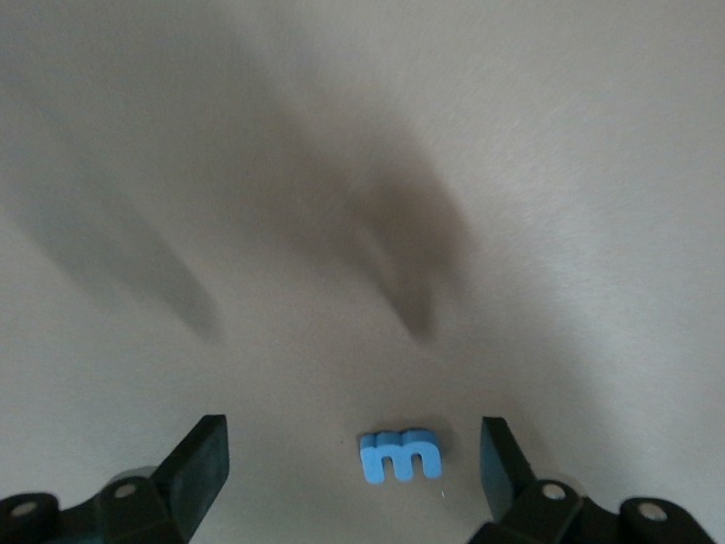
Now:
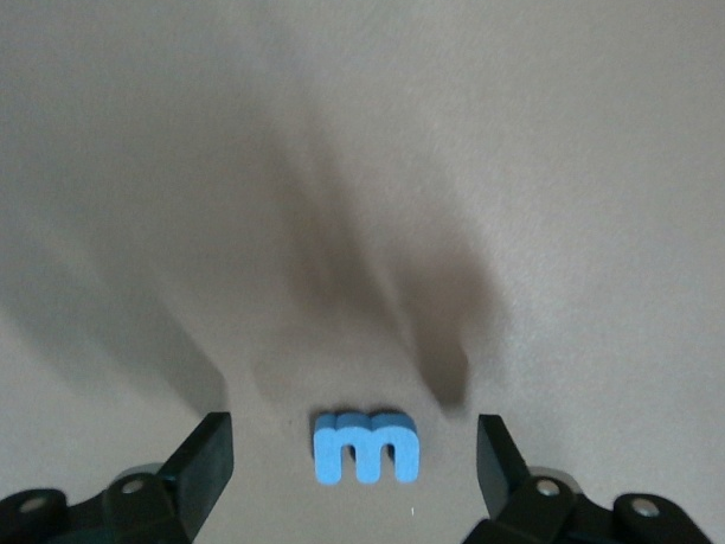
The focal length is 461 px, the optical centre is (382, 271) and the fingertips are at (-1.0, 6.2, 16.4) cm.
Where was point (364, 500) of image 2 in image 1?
[404, 490]
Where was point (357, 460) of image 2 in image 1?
[395, 466]
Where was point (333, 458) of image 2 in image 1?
[376, 466]
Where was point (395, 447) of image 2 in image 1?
[421, 455]
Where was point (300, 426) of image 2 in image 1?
[350, 444]
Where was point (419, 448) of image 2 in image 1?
[440, 454]
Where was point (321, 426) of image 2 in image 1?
[365, 444]
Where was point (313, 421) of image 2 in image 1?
[358, 440]
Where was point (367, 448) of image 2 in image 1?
[401, 457]
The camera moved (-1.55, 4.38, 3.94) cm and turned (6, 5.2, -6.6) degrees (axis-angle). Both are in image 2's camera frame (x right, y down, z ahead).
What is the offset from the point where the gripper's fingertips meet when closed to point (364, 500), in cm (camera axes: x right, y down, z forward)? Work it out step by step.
Same point in image 1: (404, 490)
Lens distortion: small
With the camera's turn undone = (404, 490) rotated by (-6, -5.2, 6.6) degrees = (332, 552)
Disparity in y = 552 - 500 = 52 px
Pixels from centre = 552 - 271 = 281 px
Depth = (focal length * move down - pixels from centre * move ahead) / disparity = (461 * 4.38 - 281 * 3.94) / 52 = (2019.18 - 1107.14) / 52 = 912.04 / 52 = 17.5 cm
Right of the camera = (x - centre x) * depth / focal length = (364 - 382) * 17.5 / 461 = -0.7 cm
Down from the camera = (y - centre y) * depth / focal length = (500 - 271) * 17.5 / 461 = 8.7 cm
From the fingertips = (right, down, depth) - fingertips = (-0.7, 8.7, 17.5) - (-1.0, 6.2, 16.4) = (0.3, 2.5, 1.1) cm
If I closed now, would that point be between the fingertips? no
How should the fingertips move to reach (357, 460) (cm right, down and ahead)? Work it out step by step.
Same point in image 1: (395, 466)
Lens distortion: small
With the camera's turn undone = (395, 466) rotated by (-6, -5.2, 6.6) degrees = (326, 524)
Disparity in y = 524 - 460 = 64 px
Pixels from centre = 524 - 271 = 253 px
Depth = (focal length * move down - pixels from centre * move ahead) / disparity = (461 * 4.38 - 253 * 3.94) / 64 = (2019.18 - 996.82) / 64 = 1022.36 / 64 = 16.0 cm
Right of the camera = (x - centre x) * depth / focal length = (357 - 382) * 16.0 / 461 = -0.9 cm
Down from the camera = (y - centre y) * depth / focal length = (460 - 271) * 16.0 / 461 = 6.6 cm
From the fingertips = (right, down, depth) - fingertips = (-0.9, 6.6, 16.0) - (-1.0, 6.2, 16.4) = (0.1, 0.4, -0.4) cm
If I closed now, would that point be between the fingertips? yes
